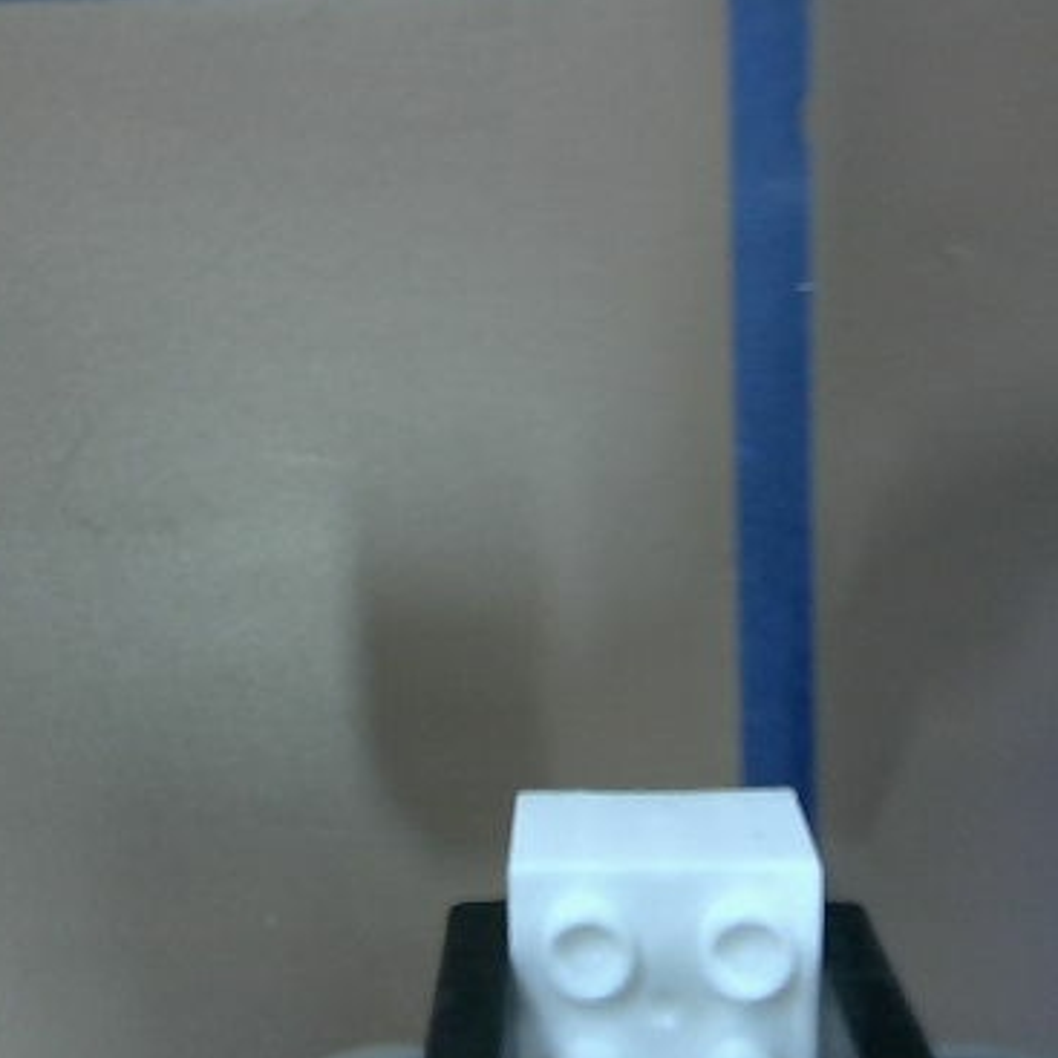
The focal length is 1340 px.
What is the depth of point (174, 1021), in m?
0.215
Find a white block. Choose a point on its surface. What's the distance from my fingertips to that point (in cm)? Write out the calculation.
Where the fingertips would meet: at (670, 969), depth ~ 16.0 cm
White block: at (664, 909), depth ~ 13.4 cm
Forward = object depth - fingertip depth = 13.4 - 16.0 = -2.6 cm
Right of the fingertips ~ -0.3 cm
Down from the fingertips ~ -1.6 cm
Distance = sqrt(forward**2 + right**2 + down**2) = sqrt((-2.6)**2 + (-0.3)**2 + (-1.6)**2) = 3.1 cm
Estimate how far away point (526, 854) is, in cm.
13.6
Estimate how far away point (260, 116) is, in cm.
19.3
